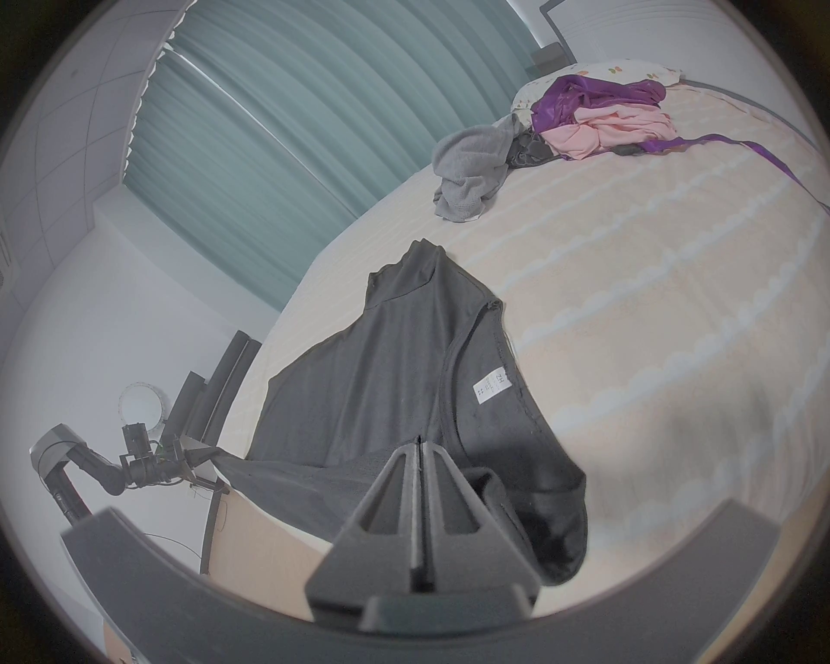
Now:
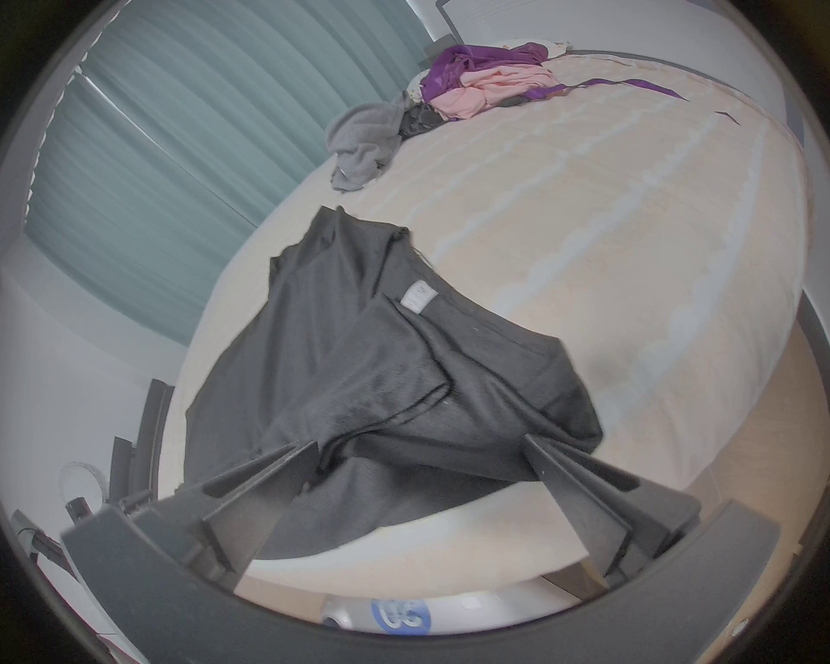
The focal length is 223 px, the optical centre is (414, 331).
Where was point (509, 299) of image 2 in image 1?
[567, 418]
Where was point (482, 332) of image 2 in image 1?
[535, 439]
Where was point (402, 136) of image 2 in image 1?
[509, 166]
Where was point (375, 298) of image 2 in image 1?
[459, 365]
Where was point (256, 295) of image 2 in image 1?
[353, 302]
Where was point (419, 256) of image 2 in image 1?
[506, 339]
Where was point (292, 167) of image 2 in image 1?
[395, 164]
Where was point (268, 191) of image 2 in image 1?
[369, 183]
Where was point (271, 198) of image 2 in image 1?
[371, 190]
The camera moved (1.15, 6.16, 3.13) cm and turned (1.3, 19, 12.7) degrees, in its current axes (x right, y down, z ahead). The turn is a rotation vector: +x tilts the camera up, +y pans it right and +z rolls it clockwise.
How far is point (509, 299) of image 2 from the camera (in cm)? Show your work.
In image 1: (567, 418)
Lens distortion: too large to triangulate
Depth ≈ 12.4 cm
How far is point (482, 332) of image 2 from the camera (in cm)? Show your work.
In image 1: (535, 439)
Lens distortion: too large to triangulate
Depth ≈ 12.2 cm
